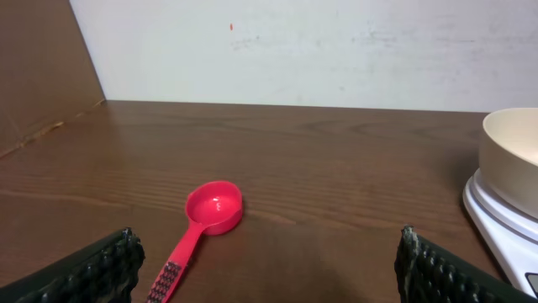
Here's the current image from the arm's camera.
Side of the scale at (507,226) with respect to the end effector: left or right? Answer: right
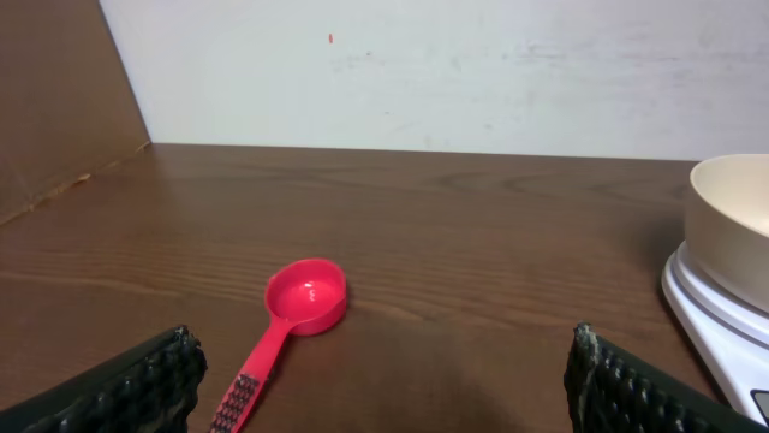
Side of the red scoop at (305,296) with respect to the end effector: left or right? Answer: left
